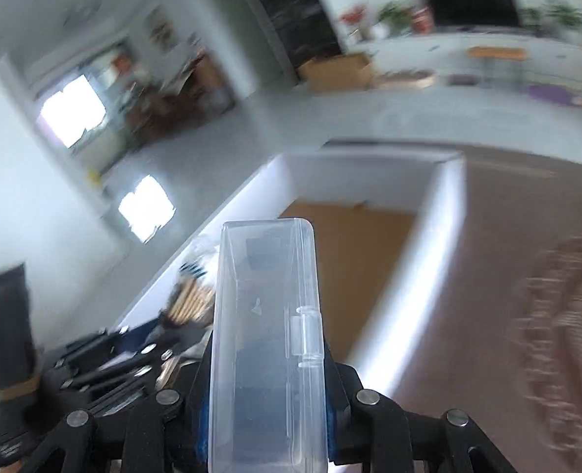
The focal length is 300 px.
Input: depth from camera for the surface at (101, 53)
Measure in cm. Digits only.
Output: 335.7
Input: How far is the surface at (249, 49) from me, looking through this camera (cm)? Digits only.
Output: 356.3
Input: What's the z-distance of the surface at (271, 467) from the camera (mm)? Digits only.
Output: 72
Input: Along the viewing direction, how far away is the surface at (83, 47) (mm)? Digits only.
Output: 3012
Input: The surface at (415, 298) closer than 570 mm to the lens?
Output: yep
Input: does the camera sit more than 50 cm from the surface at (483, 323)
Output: nope
